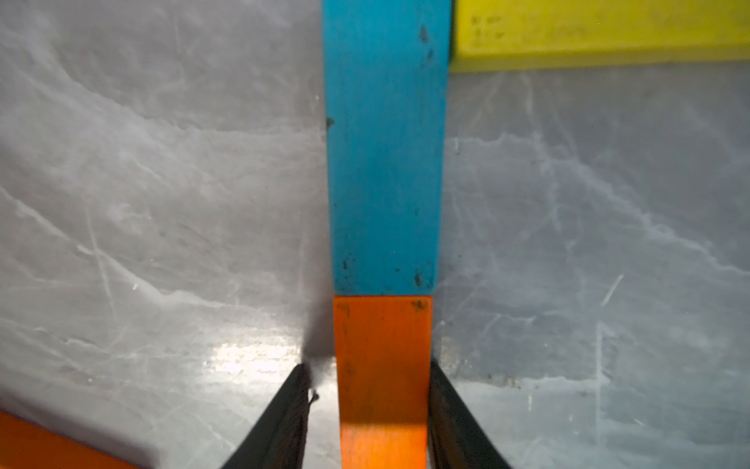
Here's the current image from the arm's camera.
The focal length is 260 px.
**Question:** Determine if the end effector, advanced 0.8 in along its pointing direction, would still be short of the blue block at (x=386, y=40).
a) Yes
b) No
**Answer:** b

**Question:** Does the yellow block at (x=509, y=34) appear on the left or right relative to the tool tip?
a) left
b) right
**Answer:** b

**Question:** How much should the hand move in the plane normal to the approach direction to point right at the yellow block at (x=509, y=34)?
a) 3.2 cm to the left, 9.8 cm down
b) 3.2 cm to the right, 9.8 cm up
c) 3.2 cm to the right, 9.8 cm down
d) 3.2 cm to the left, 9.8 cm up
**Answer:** b

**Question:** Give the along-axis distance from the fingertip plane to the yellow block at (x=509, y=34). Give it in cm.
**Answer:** 1.0 cm.

